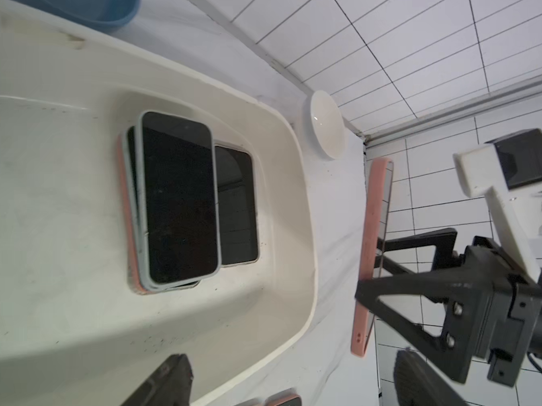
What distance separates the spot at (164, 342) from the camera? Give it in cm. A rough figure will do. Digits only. 29
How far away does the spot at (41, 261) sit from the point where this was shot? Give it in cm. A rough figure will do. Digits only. 22
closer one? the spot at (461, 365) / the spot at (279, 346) spot at (461, 365)
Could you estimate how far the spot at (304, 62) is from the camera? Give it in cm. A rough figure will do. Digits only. 54
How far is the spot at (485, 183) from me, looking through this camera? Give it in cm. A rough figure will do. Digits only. 15
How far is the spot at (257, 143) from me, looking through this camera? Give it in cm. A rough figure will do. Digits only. 40
